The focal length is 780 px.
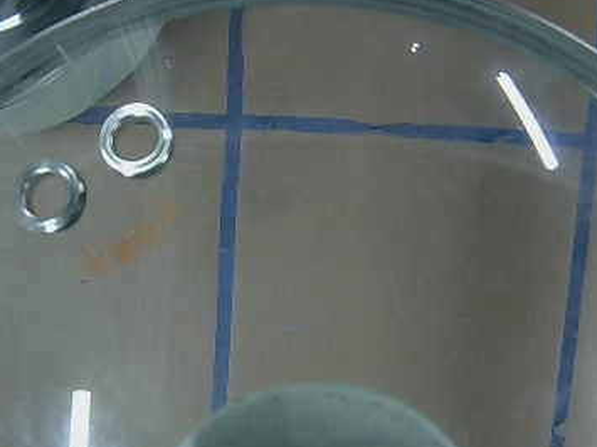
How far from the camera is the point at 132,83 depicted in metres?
0.48

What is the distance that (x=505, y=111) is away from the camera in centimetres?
51.9

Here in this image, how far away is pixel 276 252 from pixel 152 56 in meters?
0.15

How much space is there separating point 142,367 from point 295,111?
0.619 feet

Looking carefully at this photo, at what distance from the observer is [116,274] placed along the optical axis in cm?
46.5

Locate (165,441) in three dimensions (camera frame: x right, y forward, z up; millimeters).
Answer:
(-83, 481, -136)

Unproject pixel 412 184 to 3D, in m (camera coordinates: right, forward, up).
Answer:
(0.074, 0.518, 0.026)

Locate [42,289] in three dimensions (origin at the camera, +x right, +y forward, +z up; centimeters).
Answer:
(-15.0, 45.0, -3.9)

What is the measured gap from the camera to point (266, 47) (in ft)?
1.64

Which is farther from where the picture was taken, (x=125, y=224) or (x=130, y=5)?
(x=125, y=224)

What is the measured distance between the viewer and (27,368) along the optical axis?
45.8 centimetres

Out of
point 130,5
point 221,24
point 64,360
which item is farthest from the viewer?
point 221,24

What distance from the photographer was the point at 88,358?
18.02 inches

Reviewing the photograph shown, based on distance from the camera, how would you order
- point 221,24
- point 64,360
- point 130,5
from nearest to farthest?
point 130,5
point 64,360
point 221,24

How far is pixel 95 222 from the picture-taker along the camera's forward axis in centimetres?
44.5

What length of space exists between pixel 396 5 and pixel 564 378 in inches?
16.39

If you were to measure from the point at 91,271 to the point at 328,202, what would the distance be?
15.9 cm

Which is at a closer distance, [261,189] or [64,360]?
[64,360]

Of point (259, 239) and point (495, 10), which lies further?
point (259, 239)

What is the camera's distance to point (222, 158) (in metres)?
0.51

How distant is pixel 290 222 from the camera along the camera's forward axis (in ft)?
1.68

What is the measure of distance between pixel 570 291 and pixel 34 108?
0.36m

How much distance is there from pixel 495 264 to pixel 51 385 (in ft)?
0.97
